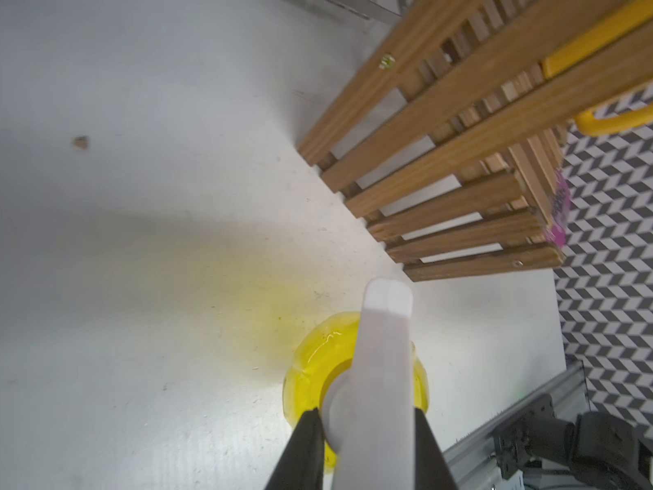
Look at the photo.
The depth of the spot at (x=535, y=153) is 235 mm.
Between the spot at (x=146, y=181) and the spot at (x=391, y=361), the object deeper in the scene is the spot at (x=146, y=181).
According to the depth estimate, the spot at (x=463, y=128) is 193 mm from the camera.
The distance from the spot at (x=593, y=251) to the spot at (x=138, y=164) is 852 mm.
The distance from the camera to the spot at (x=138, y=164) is 224 mm.
